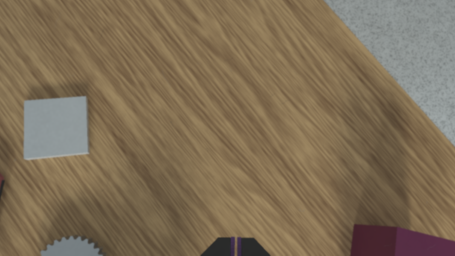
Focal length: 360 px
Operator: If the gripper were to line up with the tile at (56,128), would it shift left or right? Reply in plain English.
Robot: Relative to my fingers, the tile at (56,128) is on my left.
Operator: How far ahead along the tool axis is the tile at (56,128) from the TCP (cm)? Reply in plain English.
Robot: The approach-axis offset between the TCP and the tile at (56,128) is 13.5 cm.
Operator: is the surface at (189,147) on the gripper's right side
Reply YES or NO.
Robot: NO
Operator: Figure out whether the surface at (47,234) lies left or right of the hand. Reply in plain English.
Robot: From the hand's current position, the surface at (47,234) is to the left.
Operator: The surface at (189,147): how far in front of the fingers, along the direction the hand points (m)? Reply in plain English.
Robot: Measured along the approach axis, the fingertips are short of the surface at (189,147) by 0.155 m.
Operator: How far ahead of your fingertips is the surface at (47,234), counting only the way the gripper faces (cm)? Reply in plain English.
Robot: The forward distance from the fingertips along the tool axis to the surface at (47,234) is 10.9 cm.
